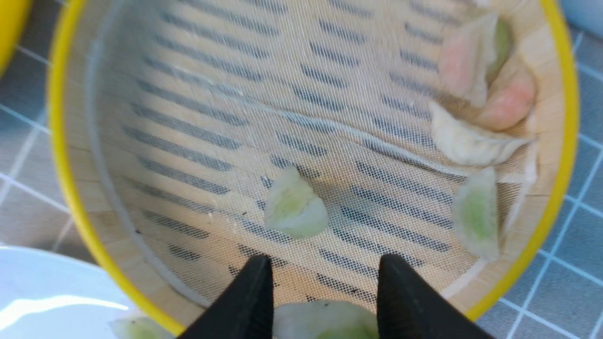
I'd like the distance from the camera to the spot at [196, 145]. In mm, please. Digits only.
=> 257
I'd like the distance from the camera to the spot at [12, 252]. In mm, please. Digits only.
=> 246
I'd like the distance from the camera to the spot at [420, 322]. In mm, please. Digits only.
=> 76
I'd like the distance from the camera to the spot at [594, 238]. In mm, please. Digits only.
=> 265
